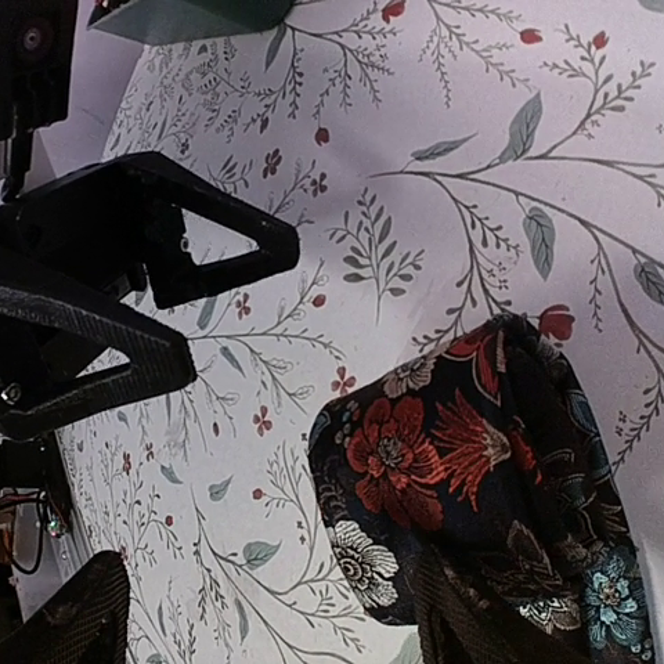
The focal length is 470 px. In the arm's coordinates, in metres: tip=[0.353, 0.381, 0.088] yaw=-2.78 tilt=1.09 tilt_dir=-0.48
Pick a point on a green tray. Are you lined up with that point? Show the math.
Green tray: pixel (147, 21)
Spot straight below the gripper: (352, 552)
Gap right in the picture ≈ -0.157 m
Gap up in the picture ≈ 0.351 m
Picture right, in the arm's axes = (cos(yaw), sin(yaw)) = (cos(-2.78), sin(-2.78)) = (-0.935, -0.354)
Picture up, in the arm's axes = (-sin(yaw), cos(yaw)) = (0.354, -0.935)
Move = gap right × picture right + gap up × picture up = -0.157 × (-0.935, -0.354) + 0.351 × (0.354, -0.935) = (0.271, -0.273) m
Target = tip + move = (0.353, 0.381) + (0.271, -0.273) = (0.624, 0.108) m
Length of the move = √(0.271² + (-0.273)²) = 0.385 m
Lined up (within 0.02 m)? 0.385 ≥ 0.02, so no
